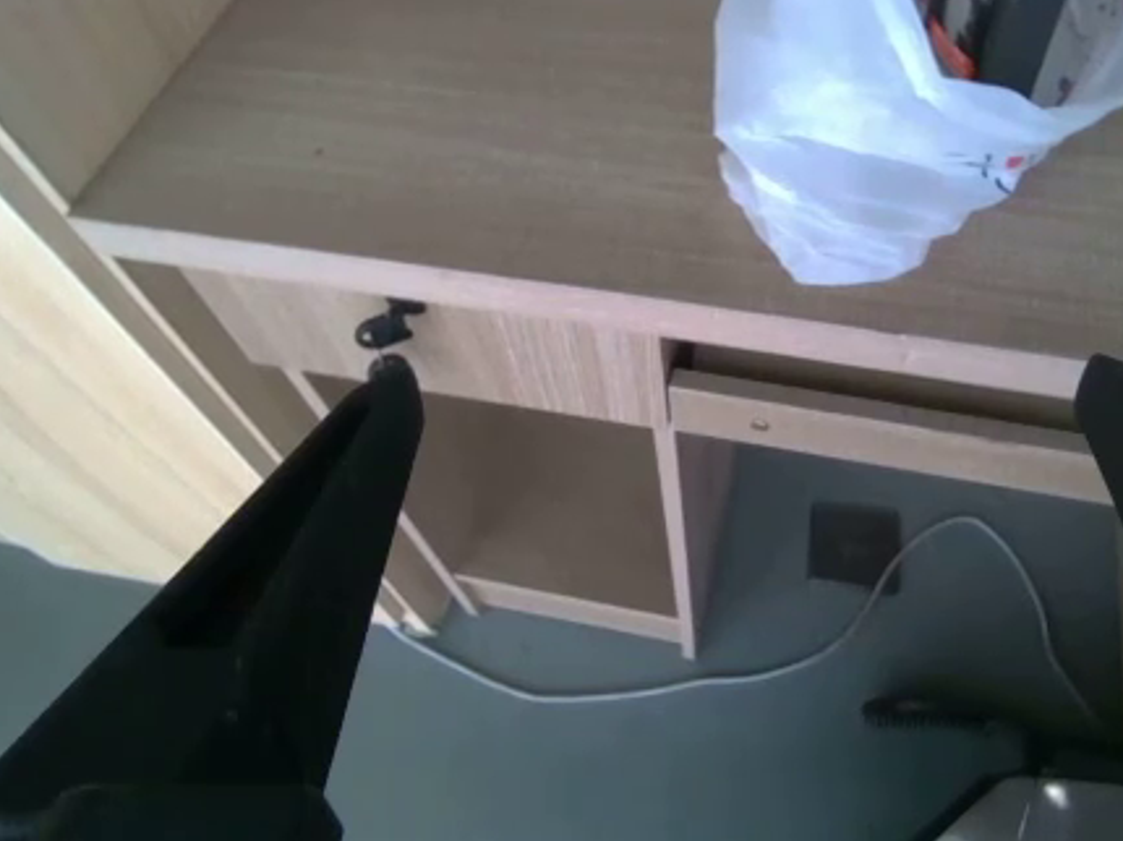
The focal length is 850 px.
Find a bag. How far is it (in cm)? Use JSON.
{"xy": [878, 147], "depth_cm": 34.0}
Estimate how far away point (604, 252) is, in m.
0.423
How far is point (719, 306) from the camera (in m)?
0.402
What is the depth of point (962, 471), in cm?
52.9
